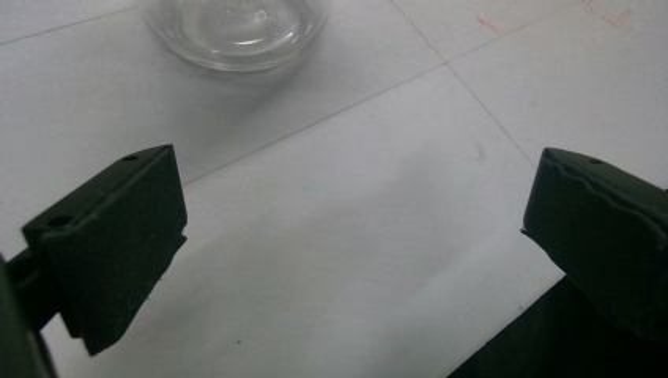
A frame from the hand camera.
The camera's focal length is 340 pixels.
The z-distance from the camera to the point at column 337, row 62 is 16.4 cm.
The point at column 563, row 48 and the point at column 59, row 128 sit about 24.8 cm from each other.
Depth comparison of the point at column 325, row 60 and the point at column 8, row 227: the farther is the point at column 325, row 60.
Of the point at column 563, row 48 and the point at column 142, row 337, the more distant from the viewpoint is the point at column 563, row 48.
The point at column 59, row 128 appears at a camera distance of 13.2 cm.
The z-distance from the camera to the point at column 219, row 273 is 11.9 cm.
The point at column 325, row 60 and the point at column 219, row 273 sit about 10.7 cm from each other.
